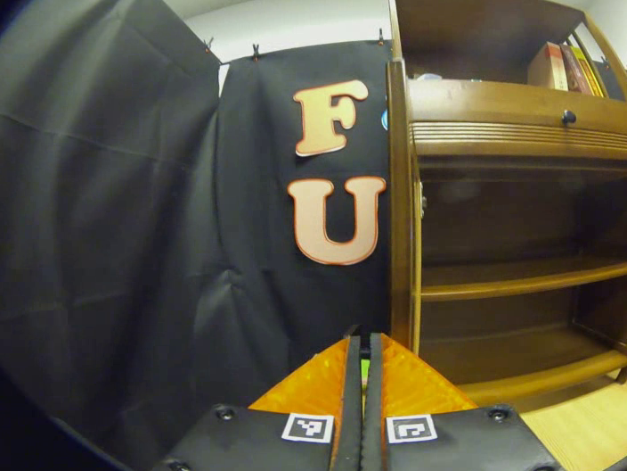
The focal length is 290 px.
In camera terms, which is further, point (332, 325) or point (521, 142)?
point (332, 325)

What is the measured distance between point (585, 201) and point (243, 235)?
1.212 metres

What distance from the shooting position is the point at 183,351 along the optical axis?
82.6 cm

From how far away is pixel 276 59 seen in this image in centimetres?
100.5

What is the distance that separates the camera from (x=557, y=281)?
1.167ft

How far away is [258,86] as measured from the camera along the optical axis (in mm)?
1004

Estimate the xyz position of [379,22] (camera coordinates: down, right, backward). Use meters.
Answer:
(-1.160, 0.267, -0.988)

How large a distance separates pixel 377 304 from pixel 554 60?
1070 millimetres

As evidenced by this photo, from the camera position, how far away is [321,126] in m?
0.986

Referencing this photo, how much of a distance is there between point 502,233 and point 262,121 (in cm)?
96.0

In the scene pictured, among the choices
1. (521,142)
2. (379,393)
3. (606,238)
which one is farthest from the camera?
(606,238)

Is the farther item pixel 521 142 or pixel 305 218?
pixel 305 218

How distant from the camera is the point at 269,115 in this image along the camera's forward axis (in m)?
1.024

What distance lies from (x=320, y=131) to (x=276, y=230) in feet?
1.464

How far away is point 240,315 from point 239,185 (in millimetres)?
568

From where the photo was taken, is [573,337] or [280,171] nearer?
[573,337]

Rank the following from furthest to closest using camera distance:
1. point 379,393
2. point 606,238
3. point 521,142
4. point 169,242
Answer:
point 169,242 > point 606,238 > point 521,142 > point 379,393

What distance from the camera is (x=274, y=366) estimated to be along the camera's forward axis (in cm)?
108.4

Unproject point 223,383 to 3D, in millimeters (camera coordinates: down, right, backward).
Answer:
(661, -383, -954)

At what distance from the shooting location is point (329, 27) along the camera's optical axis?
3.389 feet

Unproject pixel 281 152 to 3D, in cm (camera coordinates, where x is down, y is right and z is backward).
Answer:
(-34.5, -12.6, -102.6)

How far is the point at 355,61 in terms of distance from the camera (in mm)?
948

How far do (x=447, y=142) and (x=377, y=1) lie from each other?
137.4 cm
